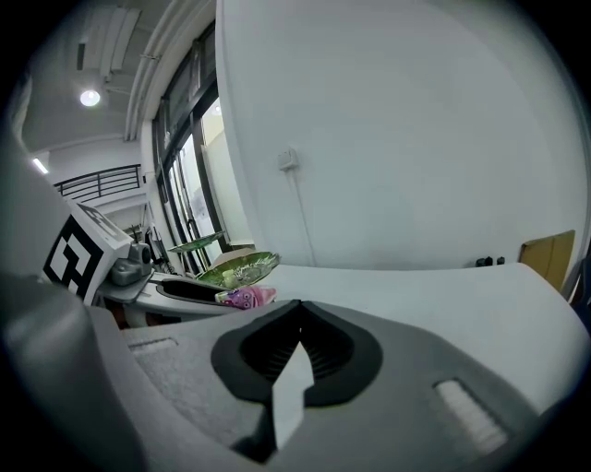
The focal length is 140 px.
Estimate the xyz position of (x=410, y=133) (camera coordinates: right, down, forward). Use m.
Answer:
(0.390, -0.349, 0.347)

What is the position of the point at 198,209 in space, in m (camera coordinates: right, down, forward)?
(-1.416, -0.328, 1.711)

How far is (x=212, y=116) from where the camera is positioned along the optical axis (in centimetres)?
116.8

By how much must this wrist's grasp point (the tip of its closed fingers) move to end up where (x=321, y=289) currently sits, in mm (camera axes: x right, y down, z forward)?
(83, 135, 330)

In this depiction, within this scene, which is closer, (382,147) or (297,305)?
(297,305)

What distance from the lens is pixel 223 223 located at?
1527 mm

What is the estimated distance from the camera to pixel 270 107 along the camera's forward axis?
0.543 meters

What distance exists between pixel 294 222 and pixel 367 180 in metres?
0.381

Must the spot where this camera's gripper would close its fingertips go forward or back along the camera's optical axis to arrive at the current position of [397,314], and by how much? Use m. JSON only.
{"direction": "forward", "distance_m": 0.147}

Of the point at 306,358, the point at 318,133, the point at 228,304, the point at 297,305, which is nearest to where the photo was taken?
the point at 297,305

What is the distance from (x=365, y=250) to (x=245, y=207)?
2.207ft

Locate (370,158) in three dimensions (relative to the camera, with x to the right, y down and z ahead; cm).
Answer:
(26.4, -27.5, 44.4)

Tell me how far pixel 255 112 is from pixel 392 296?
975 mm

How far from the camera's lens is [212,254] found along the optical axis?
186.0 cm

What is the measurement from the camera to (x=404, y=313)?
24.9 cm

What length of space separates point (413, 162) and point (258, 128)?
71.7cm

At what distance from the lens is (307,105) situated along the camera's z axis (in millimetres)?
472

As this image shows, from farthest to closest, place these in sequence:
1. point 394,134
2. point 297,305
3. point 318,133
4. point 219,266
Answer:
point 318,133 → point 394,134 → point 219,266 → point 297,305

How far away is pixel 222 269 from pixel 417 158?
71.3 cm

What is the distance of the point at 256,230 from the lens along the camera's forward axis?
79.5 centimetres

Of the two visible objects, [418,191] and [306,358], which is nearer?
[306,358]

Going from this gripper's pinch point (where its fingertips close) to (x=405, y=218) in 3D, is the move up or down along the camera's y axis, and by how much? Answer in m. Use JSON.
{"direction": "up", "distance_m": 0.105}

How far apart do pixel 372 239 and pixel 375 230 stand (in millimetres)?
40

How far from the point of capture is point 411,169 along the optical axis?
387 millimetres

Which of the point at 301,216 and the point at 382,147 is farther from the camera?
the point at 301,216

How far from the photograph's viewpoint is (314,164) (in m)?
0.552

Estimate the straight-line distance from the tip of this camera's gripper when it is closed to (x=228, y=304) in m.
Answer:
0.072
